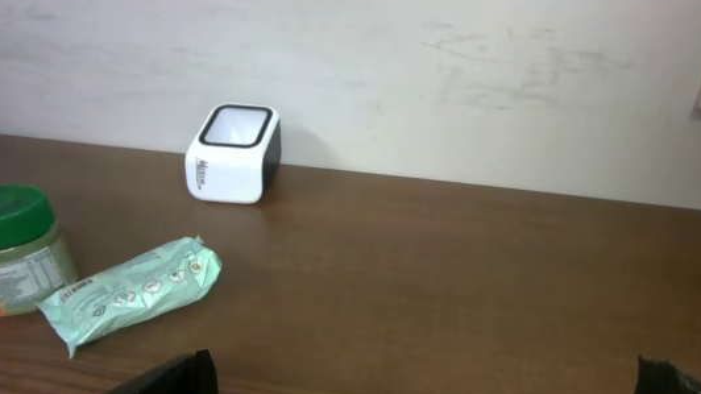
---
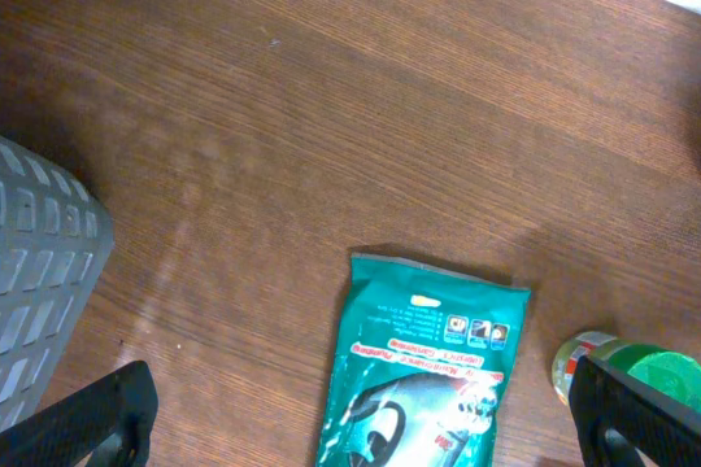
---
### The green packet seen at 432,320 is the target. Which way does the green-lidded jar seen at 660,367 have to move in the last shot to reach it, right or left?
left

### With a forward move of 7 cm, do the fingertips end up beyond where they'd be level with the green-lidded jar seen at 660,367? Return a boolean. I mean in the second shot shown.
false

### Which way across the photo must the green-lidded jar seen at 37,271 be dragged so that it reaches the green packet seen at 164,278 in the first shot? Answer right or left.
right

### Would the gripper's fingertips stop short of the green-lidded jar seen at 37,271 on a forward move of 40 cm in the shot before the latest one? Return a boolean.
false

